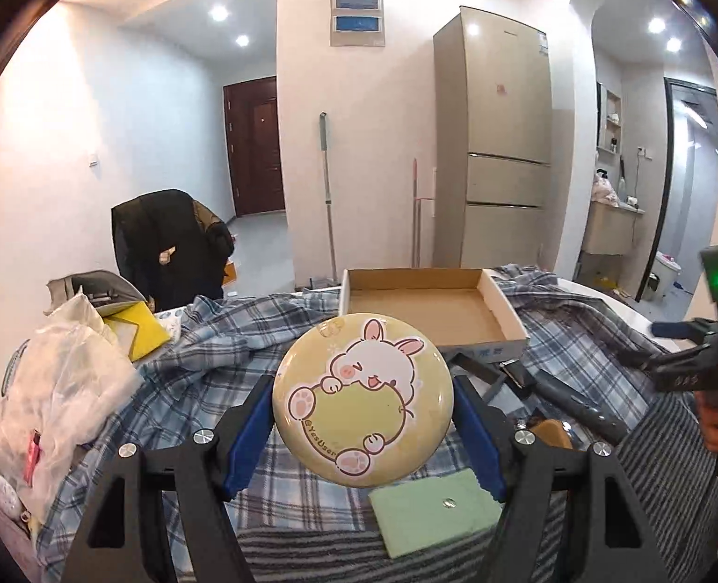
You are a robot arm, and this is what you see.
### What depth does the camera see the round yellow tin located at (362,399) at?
9 cm.

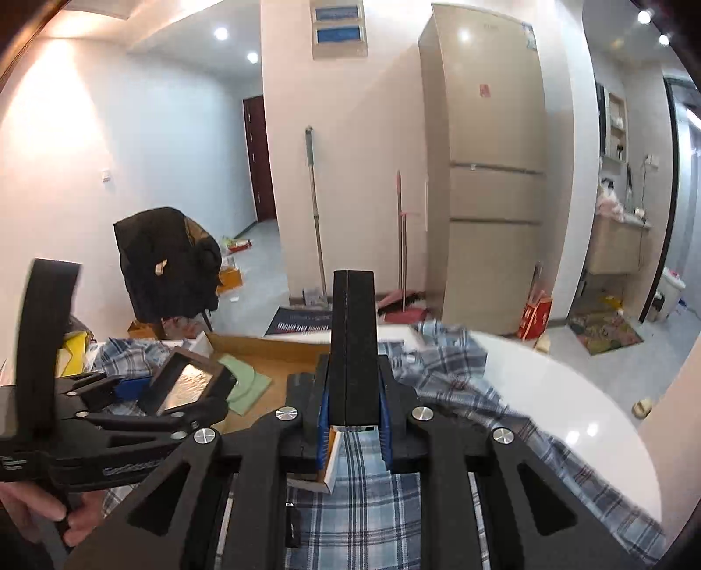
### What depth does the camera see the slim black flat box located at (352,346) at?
11 cm.

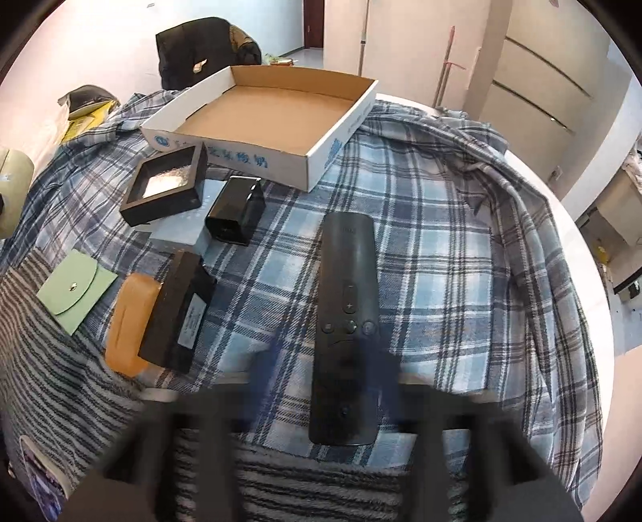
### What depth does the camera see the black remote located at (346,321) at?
13 cm.

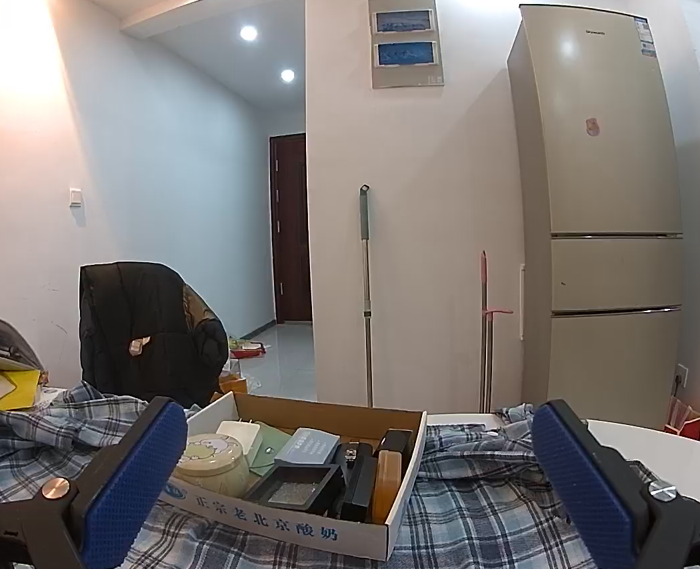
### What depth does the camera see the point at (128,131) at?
223 cm.

